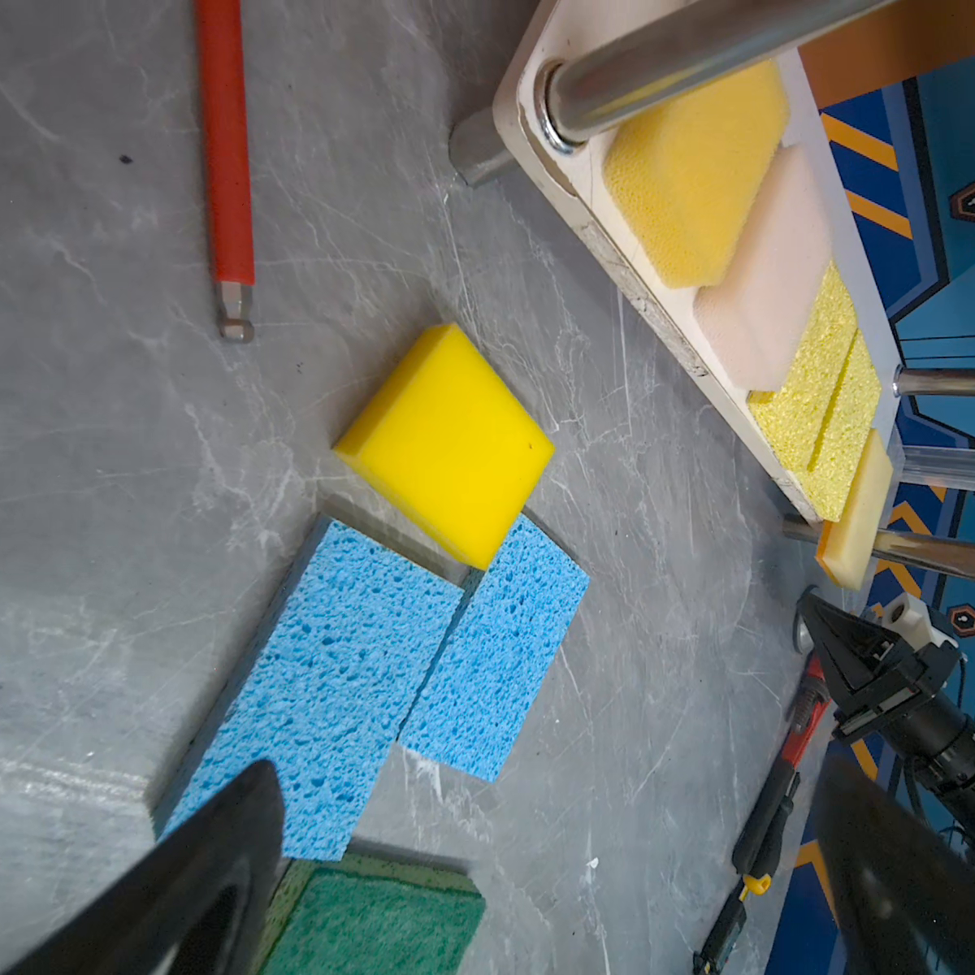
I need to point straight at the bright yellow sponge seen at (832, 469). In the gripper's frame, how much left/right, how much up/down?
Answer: Go 21.7 centimetres right and 9.0 centimetres down.
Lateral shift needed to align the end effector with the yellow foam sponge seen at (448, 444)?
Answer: Probably 4.2 centimetres left.
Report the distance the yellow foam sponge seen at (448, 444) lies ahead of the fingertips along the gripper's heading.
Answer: Something like 16.0 centimetres.
